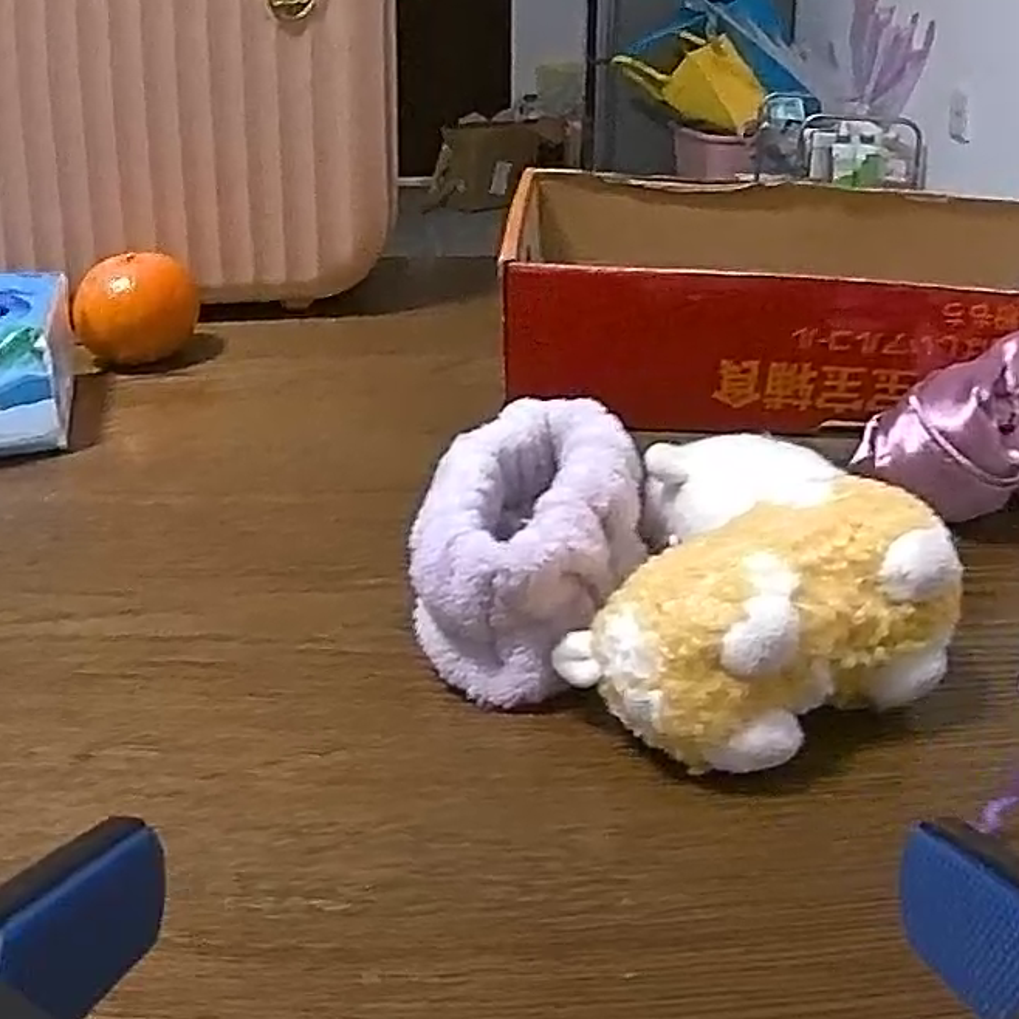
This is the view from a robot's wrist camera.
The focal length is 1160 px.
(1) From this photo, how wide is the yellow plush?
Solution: 51 mm.
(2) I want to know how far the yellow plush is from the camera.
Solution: 267 mm.
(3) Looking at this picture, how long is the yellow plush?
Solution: 97 mm.
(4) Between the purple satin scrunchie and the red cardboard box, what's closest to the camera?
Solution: The purple satin scrunchie.
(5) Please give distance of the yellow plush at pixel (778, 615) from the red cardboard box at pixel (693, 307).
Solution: 219 mm.
